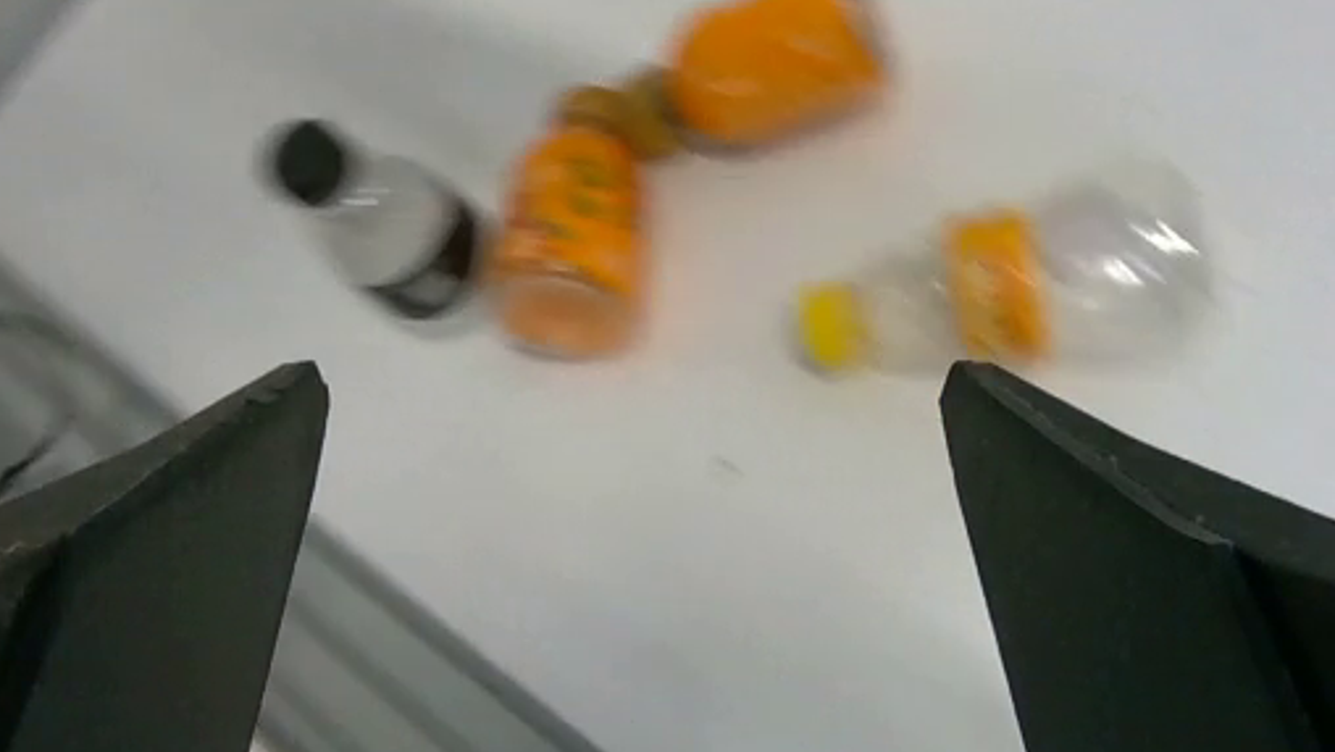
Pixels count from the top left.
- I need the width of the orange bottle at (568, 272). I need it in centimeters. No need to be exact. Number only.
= 6
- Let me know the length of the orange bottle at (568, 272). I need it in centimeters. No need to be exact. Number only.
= 12
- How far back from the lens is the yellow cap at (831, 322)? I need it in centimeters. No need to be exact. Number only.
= 43
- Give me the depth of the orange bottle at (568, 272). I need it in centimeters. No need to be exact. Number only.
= 40
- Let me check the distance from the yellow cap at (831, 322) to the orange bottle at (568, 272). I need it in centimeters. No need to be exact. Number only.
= 11
